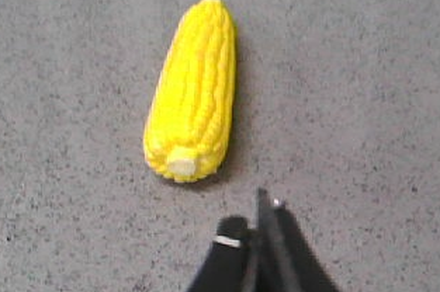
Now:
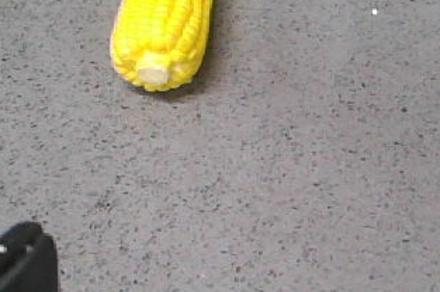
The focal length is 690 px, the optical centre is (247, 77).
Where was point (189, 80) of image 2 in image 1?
[214, 171]
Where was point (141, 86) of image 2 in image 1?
[171, 178]
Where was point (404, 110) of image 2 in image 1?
[414, 189]
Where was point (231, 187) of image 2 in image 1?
hidden
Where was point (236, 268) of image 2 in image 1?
out of view
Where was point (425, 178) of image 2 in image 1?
[437, 252]
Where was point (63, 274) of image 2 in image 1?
out of view
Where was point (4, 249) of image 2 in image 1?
on the gripper
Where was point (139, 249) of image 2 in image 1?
out of view
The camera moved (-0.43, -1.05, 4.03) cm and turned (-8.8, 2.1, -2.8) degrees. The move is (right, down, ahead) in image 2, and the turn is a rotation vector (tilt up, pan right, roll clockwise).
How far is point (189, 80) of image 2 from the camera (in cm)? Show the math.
In image 1: (214, 171)
Lens distortion: small
Without the rotation = (214, 171) rotated by (8.8, -2.1, 2.8) degrees = (187, 62)
Parallax in y = 62 - 80 = -18 px
Pixels from centre = 62 - 77 = -15 px
Depth = (focal length * move down - pixels from centre * move ahead) / parallax = (690 * (-1.05) - (-15) * 4.03) / (-18) = (-724.5 - (-60.45)) / (-18) = -664.05 / (-18) = 36.9 cm
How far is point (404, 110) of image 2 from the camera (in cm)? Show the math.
In image 1: (414, 189)
Lens distortion: small
Without the rotation = (414, 189) rotated by (8.8, -2.1, 2.8) degrees = (382, 89)
Parallax in x = 382 - 404 = -22 px
Pixels from centre = 382 - 247 = 135 px
Depth = (focal length * move right - pixels from centre * move ahead) / parallax = (690 * (-0.43) - 135 * 4.03) / (-22) = (-296.7 - 544.05) / (-22) = -840.75 / (-22) = 38.2 cm
